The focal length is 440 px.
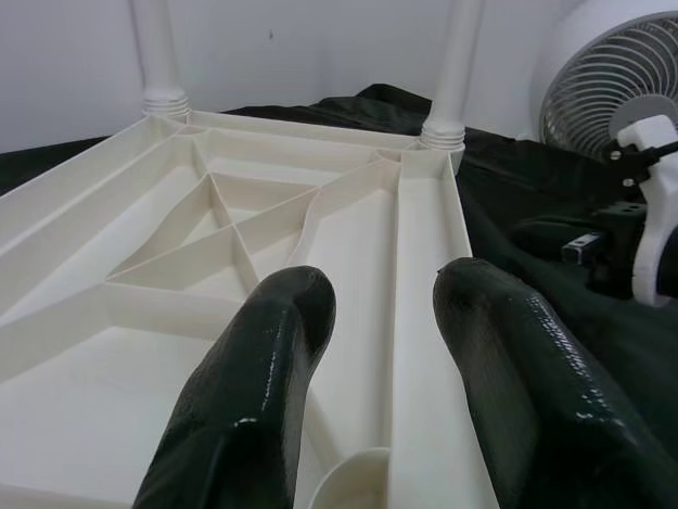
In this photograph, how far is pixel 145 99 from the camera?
1.526ft

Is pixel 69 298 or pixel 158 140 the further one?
pixel 158 140

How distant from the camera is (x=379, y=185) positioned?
413 millimetres

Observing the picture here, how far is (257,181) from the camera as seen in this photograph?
36.2cm

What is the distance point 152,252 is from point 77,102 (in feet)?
0.828

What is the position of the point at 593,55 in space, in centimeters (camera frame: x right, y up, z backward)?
(31.9, 24.9, -54.5)

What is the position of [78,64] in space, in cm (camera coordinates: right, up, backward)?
(-25.3, 18.4, -42.7)

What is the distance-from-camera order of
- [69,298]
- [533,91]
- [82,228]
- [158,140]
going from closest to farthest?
[69,298] → [82,228] → [158,140] → [533,91]

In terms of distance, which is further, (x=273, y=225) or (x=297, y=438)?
(x=273, y=225)

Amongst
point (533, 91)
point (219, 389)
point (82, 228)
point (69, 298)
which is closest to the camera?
point (219, 389)

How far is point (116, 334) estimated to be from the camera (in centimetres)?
23.2

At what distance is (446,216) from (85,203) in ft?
0.860

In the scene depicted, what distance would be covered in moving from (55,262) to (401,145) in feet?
1.047

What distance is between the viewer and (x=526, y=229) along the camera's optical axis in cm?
33.4

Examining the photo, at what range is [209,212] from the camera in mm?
352

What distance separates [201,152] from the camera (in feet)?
1.412

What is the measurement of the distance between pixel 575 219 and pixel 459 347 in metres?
0.273

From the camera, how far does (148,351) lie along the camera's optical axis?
0.731 ft

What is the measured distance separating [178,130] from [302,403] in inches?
17.17

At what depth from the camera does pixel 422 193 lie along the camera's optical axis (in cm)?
37.7

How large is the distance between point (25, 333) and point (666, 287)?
1.184ft

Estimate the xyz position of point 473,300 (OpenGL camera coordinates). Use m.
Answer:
(0.025, -0.008, -0.082)

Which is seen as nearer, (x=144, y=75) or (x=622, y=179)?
(x=622, y=179)
